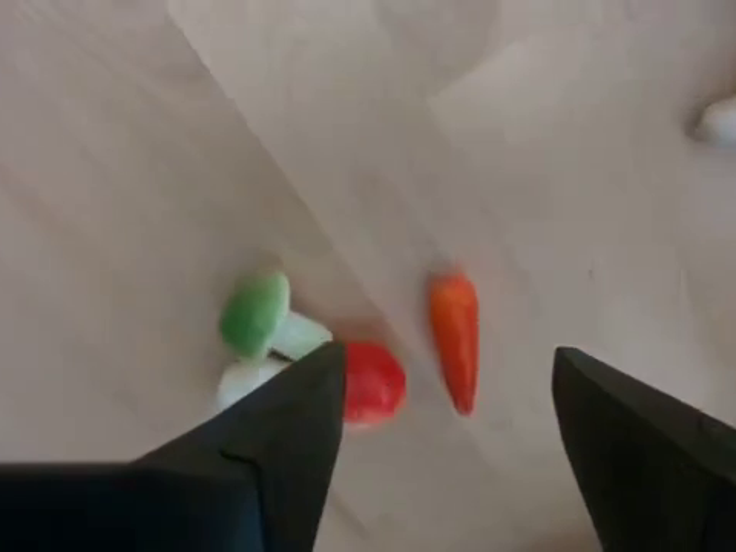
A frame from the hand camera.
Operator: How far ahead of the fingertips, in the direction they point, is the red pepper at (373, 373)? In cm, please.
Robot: around 4.1 centimetres
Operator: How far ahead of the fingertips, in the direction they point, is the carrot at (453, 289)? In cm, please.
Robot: around 5.2 centimetres
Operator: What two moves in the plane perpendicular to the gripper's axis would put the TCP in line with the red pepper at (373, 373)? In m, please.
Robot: left: 0.022 metres; down: 0.028 metres
